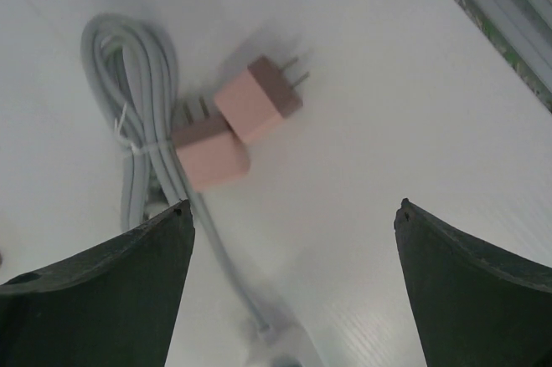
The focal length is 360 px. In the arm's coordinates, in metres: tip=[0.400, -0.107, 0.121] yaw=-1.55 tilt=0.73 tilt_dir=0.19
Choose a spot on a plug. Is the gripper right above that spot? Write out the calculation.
Plug: pixel (257, 99)
Spot straight below the gripper: (318, 162)
Offset right in the picture: about -0.038 m
Offset up in the picture: about 0.044 m
Picture right, in the arm's axes = (cos(yaw), sin(yaw)) = (cos(-1.55), sin(-1.55)) = (0.021, -1.000)
Picture up, in the arm's axes = (-sin(yaw), cos(yaw)) = (1.000, 0.021)
Move = offset right * picture right + offset up * picture up = -0.038 * (0.021, -1.000) + 0.044 * (1.000, 0.021) = (0.043, 0.039) m
Target = tip + move = (0.400, -0.107) + (0.043, 0.039) = (0.443, -0.068) m
Length of the move = sqrt(0.043^2 + 0.039^2) = 0.058 m
Lined up (within 0.02 m)? 0.058 >= 0.02, so no
